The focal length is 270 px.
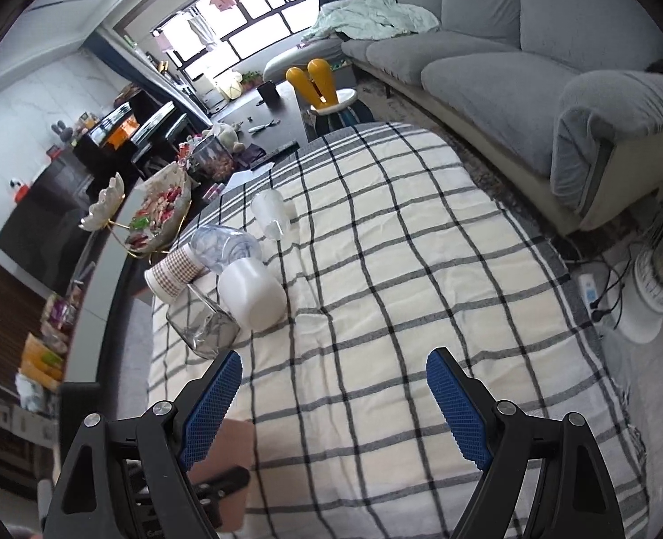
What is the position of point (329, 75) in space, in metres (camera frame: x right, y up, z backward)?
(-0.013, 0.921, -1.063)

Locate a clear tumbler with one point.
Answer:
(202, 331)

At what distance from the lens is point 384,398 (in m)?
0.228

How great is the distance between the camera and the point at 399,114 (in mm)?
1417

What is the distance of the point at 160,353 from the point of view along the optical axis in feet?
1.251

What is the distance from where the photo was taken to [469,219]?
0.290 metres

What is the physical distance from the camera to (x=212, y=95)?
3.694 m

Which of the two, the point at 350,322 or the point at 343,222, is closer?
the point at 350,322

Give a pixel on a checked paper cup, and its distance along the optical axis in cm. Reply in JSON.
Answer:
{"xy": [174, 275], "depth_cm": 39.8}

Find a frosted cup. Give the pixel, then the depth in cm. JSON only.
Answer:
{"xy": [272, 215], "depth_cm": 37.6}

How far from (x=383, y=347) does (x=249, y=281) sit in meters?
0.159

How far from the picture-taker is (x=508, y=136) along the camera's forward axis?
544mm

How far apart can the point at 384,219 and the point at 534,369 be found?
24.7 centimetres

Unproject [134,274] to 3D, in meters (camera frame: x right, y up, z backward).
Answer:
(-1.484, -0.021, -1.682)

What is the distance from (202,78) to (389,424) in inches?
202.43

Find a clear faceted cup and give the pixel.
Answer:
[227, 248]

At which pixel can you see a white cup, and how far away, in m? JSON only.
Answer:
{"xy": [251, 295], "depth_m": 0.287}

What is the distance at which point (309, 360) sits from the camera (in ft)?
0.904

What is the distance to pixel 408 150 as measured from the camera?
0.395 m

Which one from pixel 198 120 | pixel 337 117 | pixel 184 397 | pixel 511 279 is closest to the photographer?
pixel 184 397

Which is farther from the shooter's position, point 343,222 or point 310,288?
point 343,222

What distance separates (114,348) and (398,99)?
245.3 cm
